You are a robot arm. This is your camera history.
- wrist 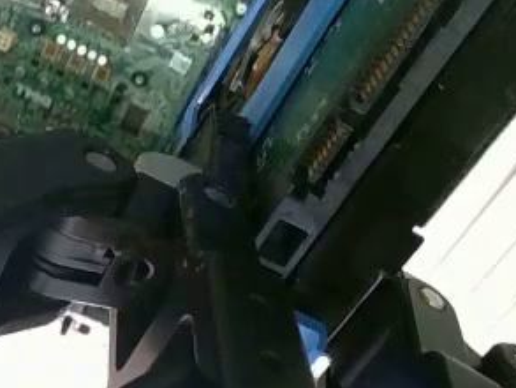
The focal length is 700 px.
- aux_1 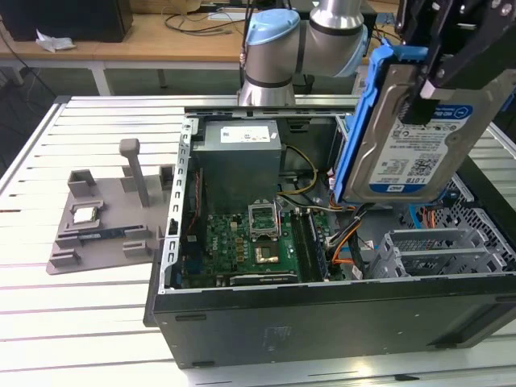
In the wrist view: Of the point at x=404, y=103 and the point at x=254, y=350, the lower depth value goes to the point at x=254, y=350.
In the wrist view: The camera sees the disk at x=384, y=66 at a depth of 11.8 cm.
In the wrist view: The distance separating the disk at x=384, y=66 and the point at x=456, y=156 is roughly 2.1 cm.
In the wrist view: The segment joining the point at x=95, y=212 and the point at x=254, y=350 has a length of 4.1 cm.
